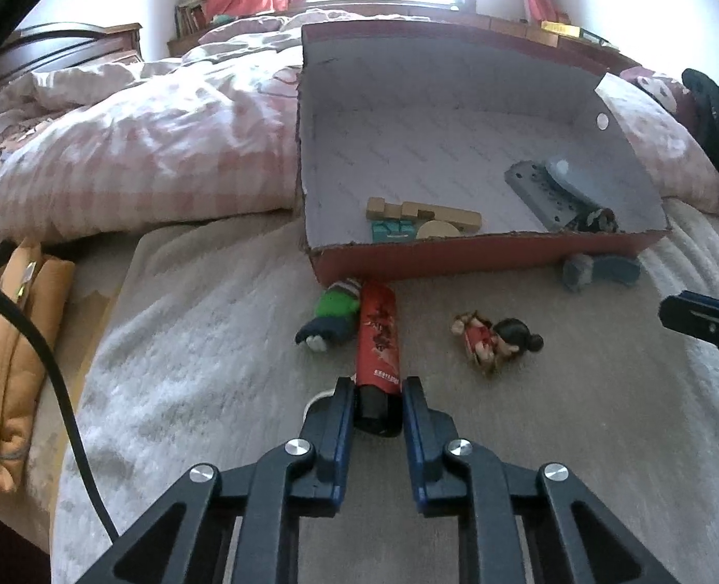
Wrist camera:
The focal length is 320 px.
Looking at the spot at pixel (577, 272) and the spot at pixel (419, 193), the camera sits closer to the spot at pixel (577, 272).
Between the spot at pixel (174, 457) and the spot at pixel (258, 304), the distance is 0.10 m.
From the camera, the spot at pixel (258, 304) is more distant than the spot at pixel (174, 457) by 0.06 m.
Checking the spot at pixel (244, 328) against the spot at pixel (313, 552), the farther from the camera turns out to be the spot at pixel (244, 328).
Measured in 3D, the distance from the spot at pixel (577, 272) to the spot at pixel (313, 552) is 0.21 m.
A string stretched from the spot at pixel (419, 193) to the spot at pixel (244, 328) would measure 0.15 m.
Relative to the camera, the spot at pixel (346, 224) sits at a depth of 0.20 m.
